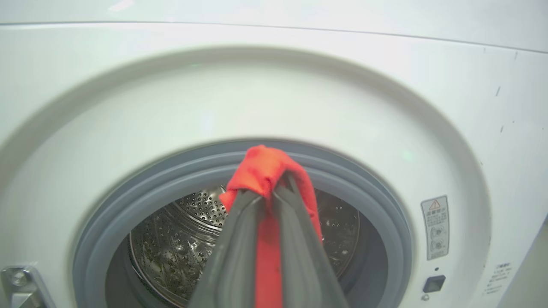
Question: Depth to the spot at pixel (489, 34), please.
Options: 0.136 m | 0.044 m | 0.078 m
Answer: 0.136 m

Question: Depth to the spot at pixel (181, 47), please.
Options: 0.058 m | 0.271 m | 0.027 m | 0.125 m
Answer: 0.125 m

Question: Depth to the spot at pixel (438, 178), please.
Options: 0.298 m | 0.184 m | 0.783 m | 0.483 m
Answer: 0.184 m

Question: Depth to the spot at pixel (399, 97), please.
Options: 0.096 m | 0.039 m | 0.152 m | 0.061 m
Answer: 0.152 m

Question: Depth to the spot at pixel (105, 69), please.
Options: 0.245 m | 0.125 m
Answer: 0.125 m

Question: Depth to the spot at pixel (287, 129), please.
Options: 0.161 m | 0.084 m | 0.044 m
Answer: 0.161 m

